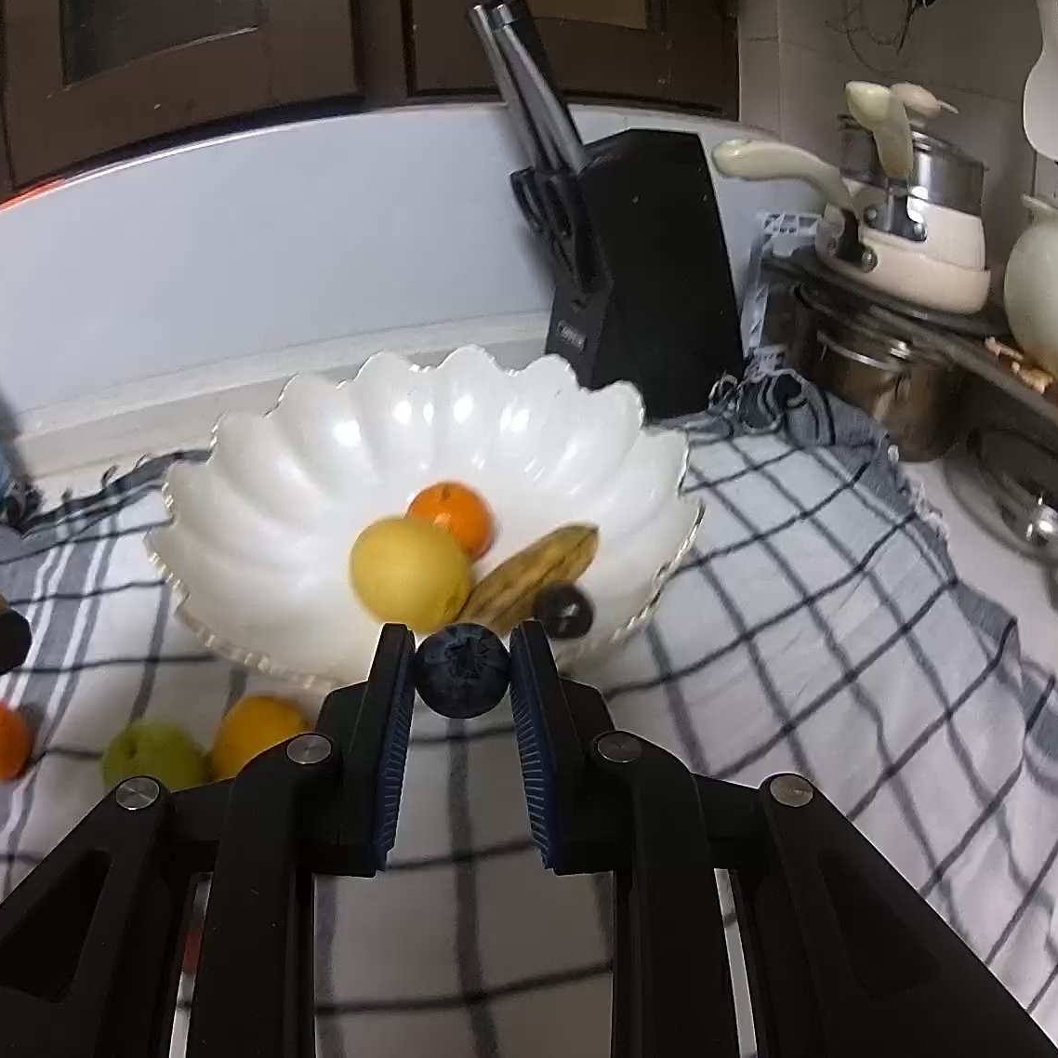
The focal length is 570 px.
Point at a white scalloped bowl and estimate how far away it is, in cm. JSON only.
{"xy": [268, 518], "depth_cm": 34.3}
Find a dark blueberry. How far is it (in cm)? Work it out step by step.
Pixel: (562, 606)
Edges: (534, 610), (592, 610)
Apparent size = 592 - 534 = 58 px
Actual size ≈ 2.7 cm
Distance from the camera = focal length * actual size / apparent size = 570 * 2.7 / 58 = 26.5 cm
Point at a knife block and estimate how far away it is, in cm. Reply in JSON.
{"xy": [629, 229], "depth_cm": 34.6}
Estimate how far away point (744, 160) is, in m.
0.287
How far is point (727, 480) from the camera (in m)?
0.379
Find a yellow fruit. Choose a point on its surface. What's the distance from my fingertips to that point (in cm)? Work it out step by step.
Where the fingertips would meet: pixel (464, 646), depth ≈ 12.9 cm
Yellow fruit: pixel (407, 569), depth ≈ 24.9 cm
Forward = object depth - fingertip depth = 24.9 - 12.9 = 12.0 cm
Right of the fingertips ≈ -2.4 cm
Down from the fingertips ≈ -0.1 cm
Distance = sqrt(forward^2 + right^2 + down^2) = sqrt(12.0^2 + (-2.4)^2 + (-0.1)^2) = 12.2 cm
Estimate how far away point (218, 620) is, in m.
0.235
